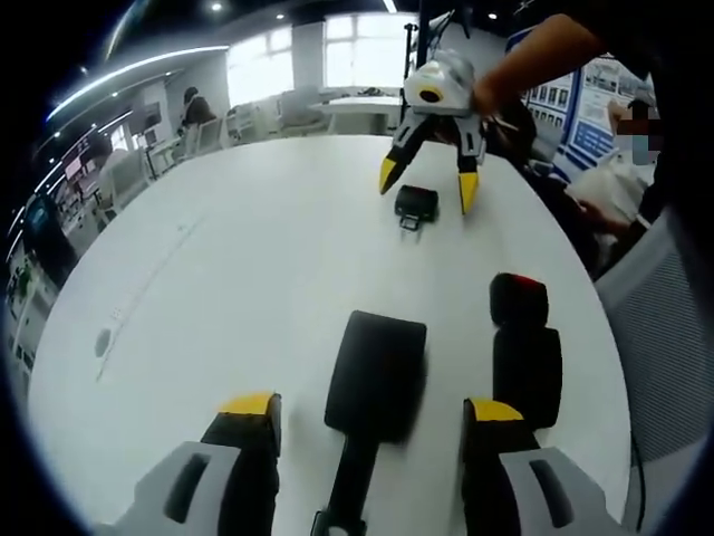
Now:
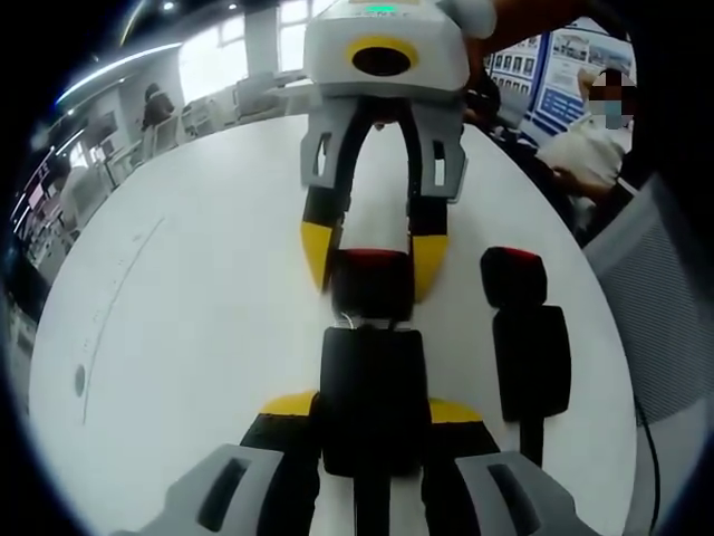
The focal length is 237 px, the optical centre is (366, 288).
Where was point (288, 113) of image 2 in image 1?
[332, 129]
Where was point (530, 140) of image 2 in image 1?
[562, 174]
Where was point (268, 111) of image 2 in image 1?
[312, 125]
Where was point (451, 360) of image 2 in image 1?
[452, 366]
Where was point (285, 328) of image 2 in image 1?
[309, 321]
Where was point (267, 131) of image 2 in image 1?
[310, 146]
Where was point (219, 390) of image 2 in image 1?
[241, 365]
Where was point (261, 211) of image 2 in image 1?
[300, 220]
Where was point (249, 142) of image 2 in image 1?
[292, 155]
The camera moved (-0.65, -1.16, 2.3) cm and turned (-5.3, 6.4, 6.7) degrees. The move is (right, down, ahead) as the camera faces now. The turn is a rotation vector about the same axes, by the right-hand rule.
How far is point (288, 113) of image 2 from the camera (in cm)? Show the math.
Match in image 1: (332, 129)
Lens distortion: too large to triangulate
Depth ≈ 181.7 cm
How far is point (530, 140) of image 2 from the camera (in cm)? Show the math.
Match in image 1: (562, 174)
Lens distortion: too large to triangulate
Depth ≈ 132.9 cm
